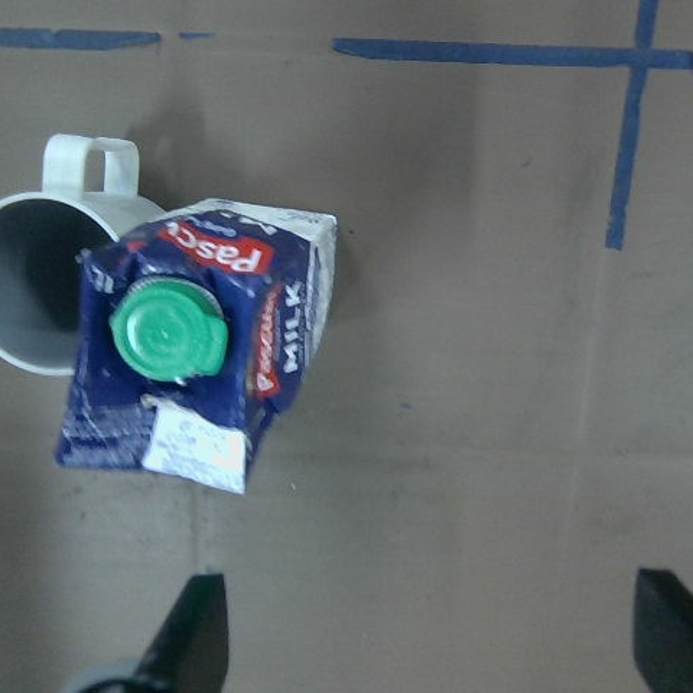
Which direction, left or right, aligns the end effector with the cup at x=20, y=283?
left
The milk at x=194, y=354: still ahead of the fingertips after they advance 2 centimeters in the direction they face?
yes
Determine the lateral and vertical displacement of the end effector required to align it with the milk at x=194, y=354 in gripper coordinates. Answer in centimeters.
7.1 centimeters to the left, then 5.1 centimeters up
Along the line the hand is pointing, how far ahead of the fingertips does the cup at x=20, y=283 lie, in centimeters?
about 18.3 centimeters
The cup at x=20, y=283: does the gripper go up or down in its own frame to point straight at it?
up
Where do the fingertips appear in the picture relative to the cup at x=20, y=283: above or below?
below
